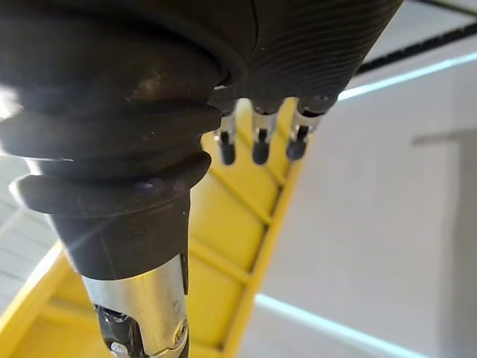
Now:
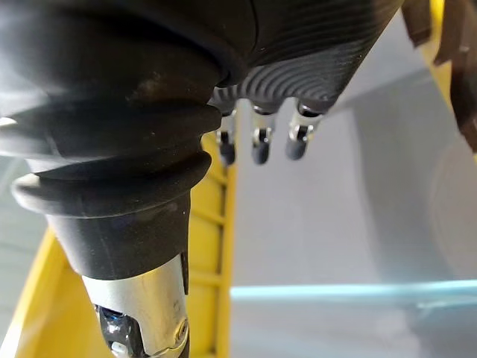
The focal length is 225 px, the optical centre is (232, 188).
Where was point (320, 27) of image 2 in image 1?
on the gripper
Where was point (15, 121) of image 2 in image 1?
moved
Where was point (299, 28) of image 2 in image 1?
on the gripper
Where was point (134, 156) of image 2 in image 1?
on the gripper
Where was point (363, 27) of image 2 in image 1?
on the gripper
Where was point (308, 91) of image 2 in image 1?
on the gripper
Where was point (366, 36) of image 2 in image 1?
on the gripper
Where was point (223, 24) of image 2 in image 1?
on the gripper
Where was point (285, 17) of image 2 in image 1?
on the gripper
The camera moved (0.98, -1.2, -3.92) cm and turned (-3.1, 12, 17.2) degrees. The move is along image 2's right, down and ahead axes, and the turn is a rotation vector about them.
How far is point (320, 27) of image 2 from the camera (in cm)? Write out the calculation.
Same point in image 1: it moves with the camera, so can't triangulate
Depth by eye ≈ 7.5 cm
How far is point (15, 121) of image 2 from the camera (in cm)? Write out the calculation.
Same point in image 1: it moved, so can't triangulate
Depth by eye ≈ 5.1 cm
